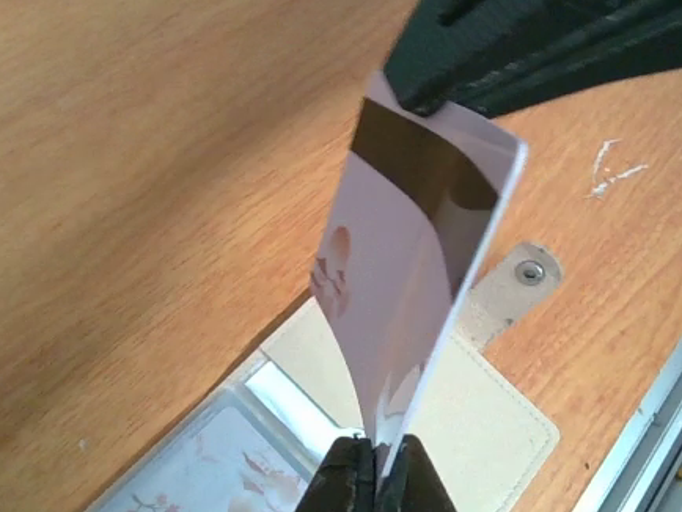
the depth at the surface at (418, 476)?
A. 42 mm B. 23 mm C. 78 mm D. 13 mm
C.
Looking at this photo, is the surface at (60, 107) or the surface at (7, 412) farther from where the picture was taken?
A. the surface at (60, 107) B. the surface at (7, 412)
A.
Can you tell how far the surface at (475, 484) is from the camera?
A. 93 mm B. 215 mm C. 141 mm D. 61 mm
B.
